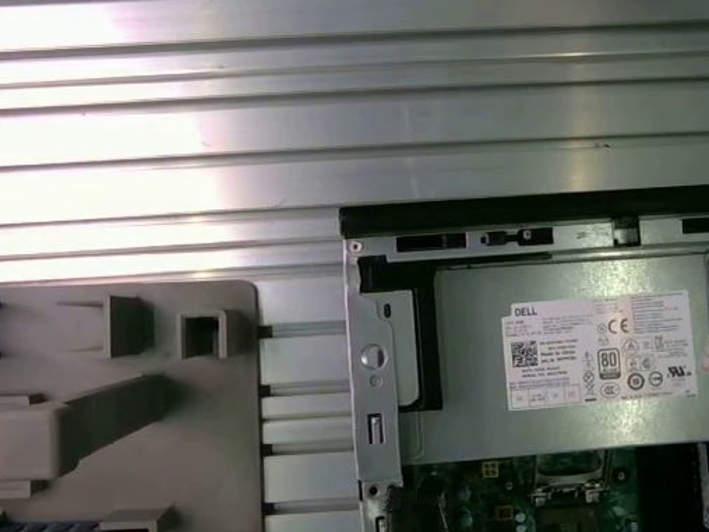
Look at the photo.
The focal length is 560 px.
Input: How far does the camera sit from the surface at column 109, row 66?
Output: 15.6 inches or so.
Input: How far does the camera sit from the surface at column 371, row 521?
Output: 7.8 inches or so.
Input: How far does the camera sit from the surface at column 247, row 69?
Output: 15.5 inches or so.
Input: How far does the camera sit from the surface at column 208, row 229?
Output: 15.2 inches or so.
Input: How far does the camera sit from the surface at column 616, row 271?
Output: 8.5 inches or so.
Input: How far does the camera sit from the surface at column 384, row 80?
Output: 15.4 inches or so.
